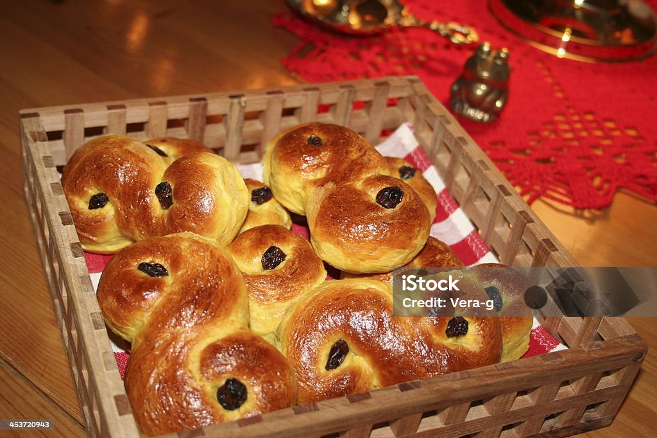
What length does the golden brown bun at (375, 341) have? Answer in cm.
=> 11.0 cm.
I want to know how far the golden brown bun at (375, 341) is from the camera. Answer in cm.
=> Roughly 54.9 cm from the viewpoint.
